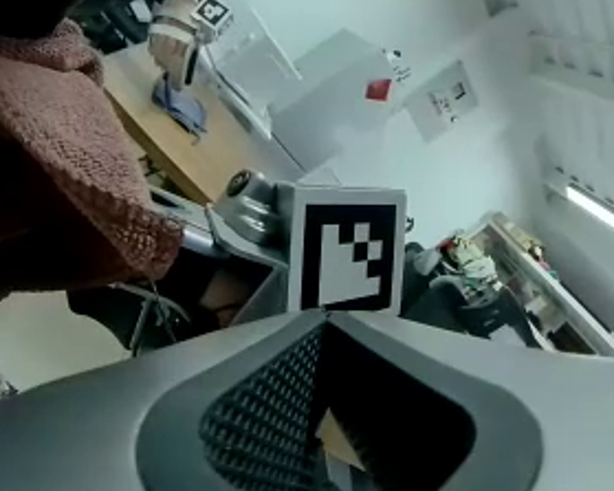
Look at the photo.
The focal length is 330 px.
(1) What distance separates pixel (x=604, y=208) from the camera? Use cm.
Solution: 215
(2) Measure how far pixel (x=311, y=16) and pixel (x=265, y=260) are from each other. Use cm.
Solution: 239
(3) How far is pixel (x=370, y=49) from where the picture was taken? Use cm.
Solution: 169
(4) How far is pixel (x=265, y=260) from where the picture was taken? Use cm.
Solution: 15
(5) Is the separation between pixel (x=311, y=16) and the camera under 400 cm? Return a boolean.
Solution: true
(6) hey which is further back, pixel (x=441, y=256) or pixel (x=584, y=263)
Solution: pixel (x=584, y=263)
